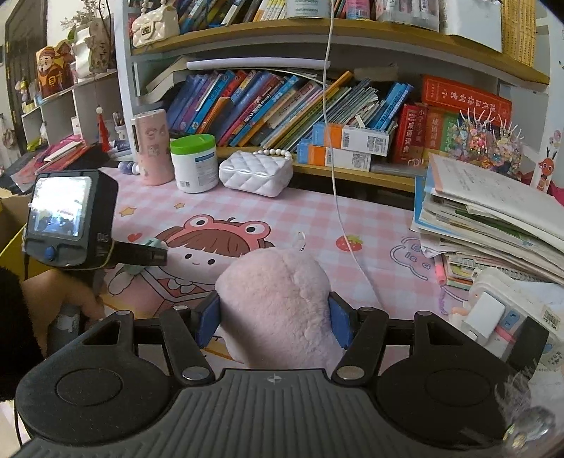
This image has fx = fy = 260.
[request] Seen from the camera, does the pink plush toy appear closer or farther than the white quilted pouch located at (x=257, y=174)?
[reply] closer
[request] In image coordinates, must the white quilted pouch move up or down to reach the pink plush toy?
[reply] down
